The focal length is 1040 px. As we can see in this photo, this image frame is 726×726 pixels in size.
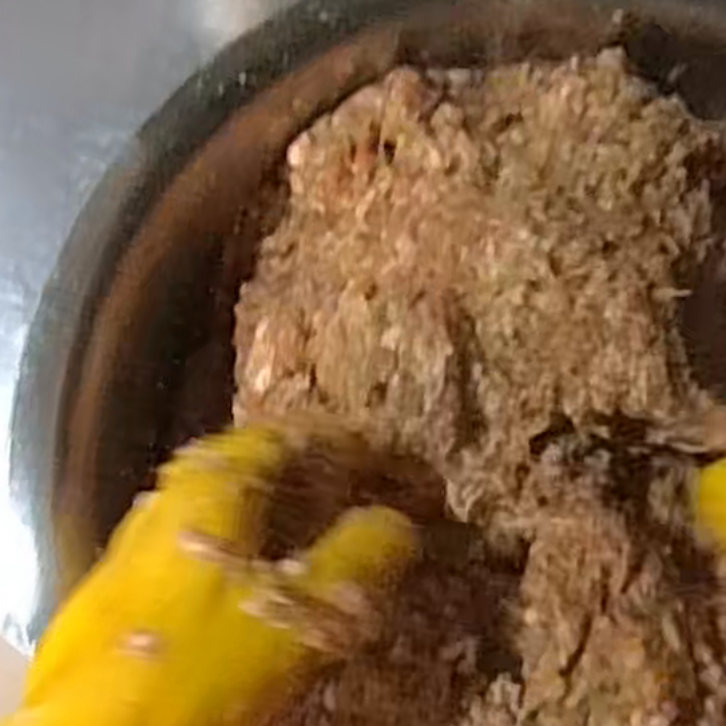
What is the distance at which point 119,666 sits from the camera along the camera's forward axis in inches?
10.69

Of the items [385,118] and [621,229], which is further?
[385,118]

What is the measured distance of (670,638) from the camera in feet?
1.214

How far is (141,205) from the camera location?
0.423m

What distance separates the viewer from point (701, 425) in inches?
15.70

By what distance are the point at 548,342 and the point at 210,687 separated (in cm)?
18.5

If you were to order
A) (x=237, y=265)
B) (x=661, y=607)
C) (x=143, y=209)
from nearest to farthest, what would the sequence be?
(x=661, y=607) → (x=143, y=209) → (x=237, y=265)

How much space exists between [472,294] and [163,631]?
18.0cm

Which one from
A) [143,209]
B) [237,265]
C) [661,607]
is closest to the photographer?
[661,607]

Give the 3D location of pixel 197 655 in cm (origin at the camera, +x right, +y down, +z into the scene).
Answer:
(-4.4, 7.8, 27.5)

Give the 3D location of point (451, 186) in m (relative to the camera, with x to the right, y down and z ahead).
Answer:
(0.035, -0.071, 0.425)

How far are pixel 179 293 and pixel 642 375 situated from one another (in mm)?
199

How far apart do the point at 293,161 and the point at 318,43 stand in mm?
51

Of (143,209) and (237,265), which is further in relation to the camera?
(237,265)

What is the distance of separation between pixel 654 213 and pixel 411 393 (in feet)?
0.422

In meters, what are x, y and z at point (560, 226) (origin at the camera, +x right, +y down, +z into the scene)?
(0.073, -0.050, 0.392)

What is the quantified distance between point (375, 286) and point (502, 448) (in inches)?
3.32

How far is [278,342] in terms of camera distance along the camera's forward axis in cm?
42.7

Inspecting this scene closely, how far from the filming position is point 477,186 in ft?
1.383

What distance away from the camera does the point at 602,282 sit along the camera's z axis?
0.384 m

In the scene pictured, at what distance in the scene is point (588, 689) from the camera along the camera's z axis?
1.183ft

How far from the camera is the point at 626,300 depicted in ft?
1.252
